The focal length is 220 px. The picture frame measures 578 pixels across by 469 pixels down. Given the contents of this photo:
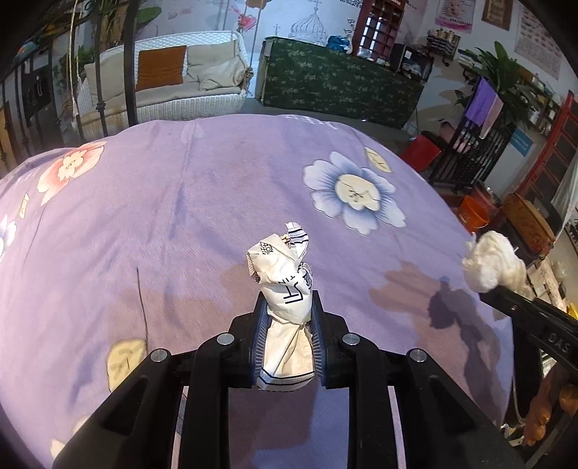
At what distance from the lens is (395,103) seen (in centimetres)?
206.6

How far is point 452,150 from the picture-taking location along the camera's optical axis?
116.7 centimetres

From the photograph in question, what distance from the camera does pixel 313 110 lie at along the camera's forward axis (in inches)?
78.10

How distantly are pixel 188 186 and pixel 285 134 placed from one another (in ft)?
0.577

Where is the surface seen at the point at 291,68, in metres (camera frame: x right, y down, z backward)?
(0.011, -1.628, -1.598)

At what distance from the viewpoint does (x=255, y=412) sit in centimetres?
11.6

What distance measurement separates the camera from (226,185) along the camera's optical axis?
243 mm

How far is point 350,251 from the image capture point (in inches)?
8.82

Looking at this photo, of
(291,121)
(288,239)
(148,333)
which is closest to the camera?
(288,239)

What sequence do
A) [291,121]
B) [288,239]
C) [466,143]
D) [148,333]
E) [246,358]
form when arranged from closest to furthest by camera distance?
1. [246,358]
2. [288,239]
3. [148,333]
4. [291,121]
5. [466,143]

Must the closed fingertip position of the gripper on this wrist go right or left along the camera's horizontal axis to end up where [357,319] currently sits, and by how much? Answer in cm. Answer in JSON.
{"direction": "right", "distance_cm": 5.6}

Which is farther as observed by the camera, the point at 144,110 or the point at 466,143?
the point at 466,143

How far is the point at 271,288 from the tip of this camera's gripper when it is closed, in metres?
0.038

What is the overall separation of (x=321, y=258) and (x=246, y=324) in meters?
0.132

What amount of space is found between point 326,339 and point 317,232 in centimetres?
15.9

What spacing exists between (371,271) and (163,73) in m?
1.753

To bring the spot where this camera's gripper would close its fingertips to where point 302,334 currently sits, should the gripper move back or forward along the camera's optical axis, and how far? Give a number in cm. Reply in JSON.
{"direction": "back", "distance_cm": 3.2}

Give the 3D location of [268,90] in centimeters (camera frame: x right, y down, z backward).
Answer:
(-20.6, -145.2, -174.5)

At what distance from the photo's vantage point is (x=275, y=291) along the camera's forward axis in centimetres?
9.6

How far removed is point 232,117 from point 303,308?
0.342 metres

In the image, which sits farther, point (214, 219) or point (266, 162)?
point (266, 162)

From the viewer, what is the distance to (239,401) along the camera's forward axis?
0.119 m

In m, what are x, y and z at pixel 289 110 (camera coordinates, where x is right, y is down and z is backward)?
(-0.014, -1.293, -1.895)

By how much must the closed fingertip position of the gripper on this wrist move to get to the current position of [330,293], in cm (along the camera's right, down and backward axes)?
(3.5, 0.9, -5.7)

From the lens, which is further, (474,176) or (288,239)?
(474,176)

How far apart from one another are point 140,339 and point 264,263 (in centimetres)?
12.3

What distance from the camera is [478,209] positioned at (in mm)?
1336
